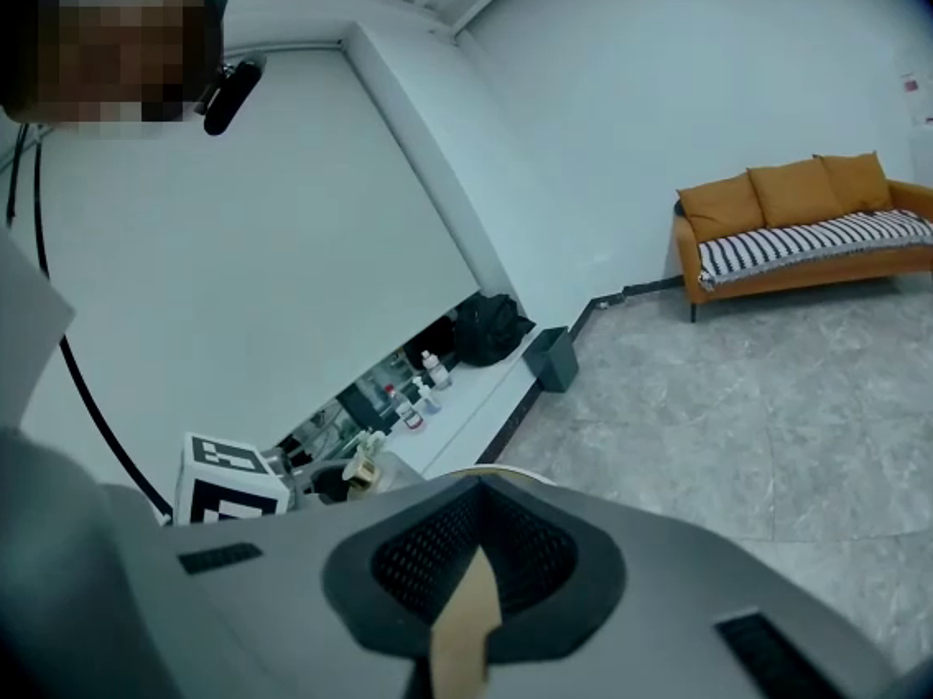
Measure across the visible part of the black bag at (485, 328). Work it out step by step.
Actual span ≈ 39.4 cm
Edges: (459, 356), (513, 301)
Apparent span = √((513 - 459)² + (356 - 301)²) = 77 px
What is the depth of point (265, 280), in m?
0.73
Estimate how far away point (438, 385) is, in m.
1.19
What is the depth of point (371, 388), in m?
1.34
